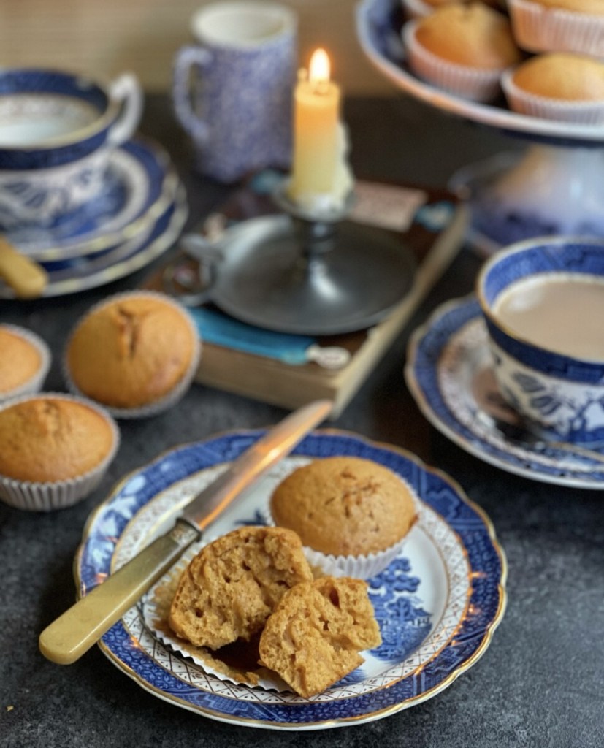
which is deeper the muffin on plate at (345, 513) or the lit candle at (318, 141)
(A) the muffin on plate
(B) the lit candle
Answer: B
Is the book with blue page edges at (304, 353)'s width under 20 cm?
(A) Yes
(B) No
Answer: A
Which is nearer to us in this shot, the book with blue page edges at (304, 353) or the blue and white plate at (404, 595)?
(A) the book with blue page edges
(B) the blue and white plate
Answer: B
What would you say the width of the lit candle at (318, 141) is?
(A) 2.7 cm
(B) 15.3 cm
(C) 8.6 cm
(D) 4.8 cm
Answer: A
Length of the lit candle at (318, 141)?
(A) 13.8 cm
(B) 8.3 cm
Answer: B
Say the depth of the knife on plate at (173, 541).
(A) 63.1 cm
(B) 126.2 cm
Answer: A
